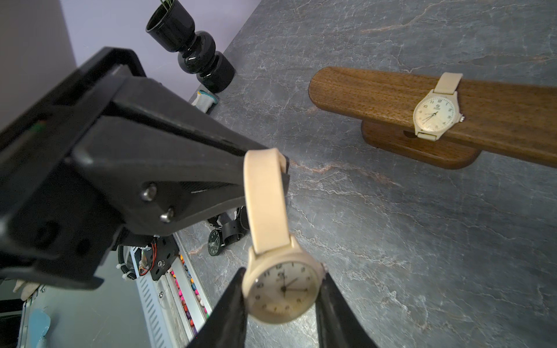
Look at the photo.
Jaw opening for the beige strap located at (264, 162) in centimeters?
1.5cm

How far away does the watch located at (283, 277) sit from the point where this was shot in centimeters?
7.3cm

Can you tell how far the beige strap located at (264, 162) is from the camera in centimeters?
7.7cm

